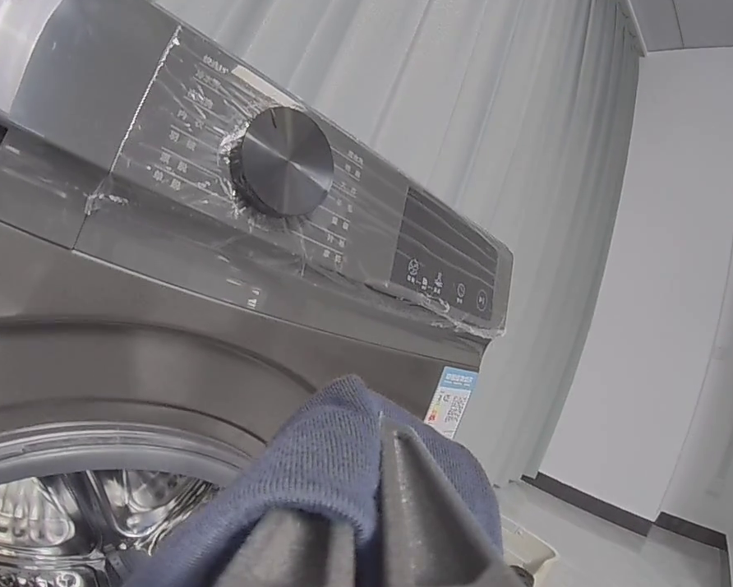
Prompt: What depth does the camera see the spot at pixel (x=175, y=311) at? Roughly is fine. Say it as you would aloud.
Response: Twenty-one centimetres.

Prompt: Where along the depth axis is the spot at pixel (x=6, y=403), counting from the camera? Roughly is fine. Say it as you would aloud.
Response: Seventeen centimetres.

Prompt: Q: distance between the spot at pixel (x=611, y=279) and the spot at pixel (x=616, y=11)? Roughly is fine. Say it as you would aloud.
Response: One hundred sixty-three centimetres.

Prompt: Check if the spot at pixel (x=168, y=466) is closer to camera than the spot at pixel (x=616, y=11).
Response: Yes.

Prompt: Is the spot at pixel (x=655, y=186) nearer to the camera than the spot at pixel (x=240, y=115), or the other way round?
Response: The spot at pixel (x=240, y=115).

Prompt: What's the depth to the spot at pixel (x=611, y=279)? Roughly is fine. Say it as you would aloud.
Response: Two hundred thirty-four centimetres.

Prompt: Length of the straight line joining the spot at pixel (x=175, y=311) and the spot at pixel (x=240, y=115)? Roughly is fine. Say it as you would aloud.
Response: Eleven centimetres.

